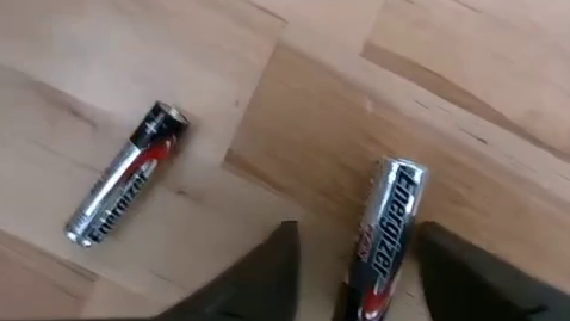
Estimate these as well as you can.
The spot at pixel x=509, y=143 is at a depth of 98mm.
The Euclidean distance from the spot at pixel x=39, y=128 to the spot at pixel x=204, y=276 measures 59mm.
Going straight from the spot at pixel x=253, y=204 to the spot at pixel x=369, y=118 covers 39mm.
